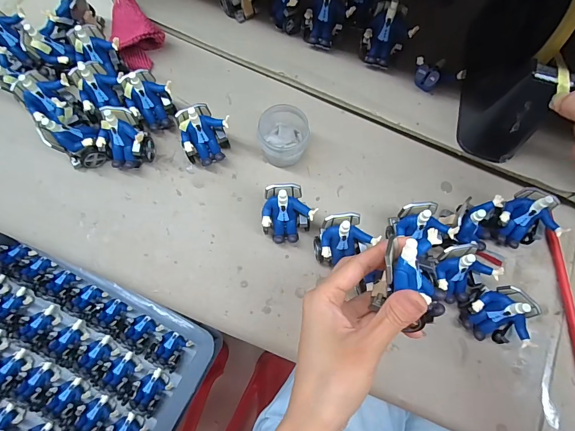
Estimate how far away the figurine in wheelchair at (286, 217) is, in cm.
33.6
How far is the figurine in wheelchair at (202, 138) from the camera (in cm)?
35.7
